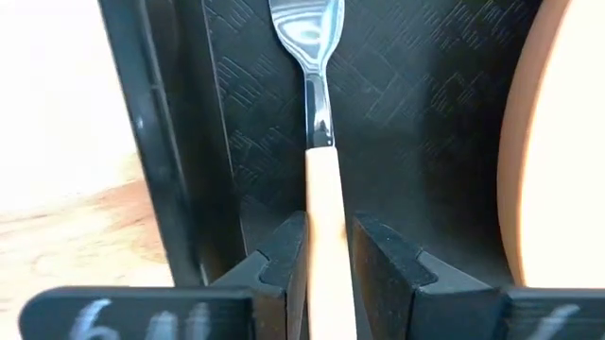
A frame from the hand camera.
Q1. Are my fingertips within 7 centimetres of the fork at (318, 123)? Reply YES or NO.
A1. YES

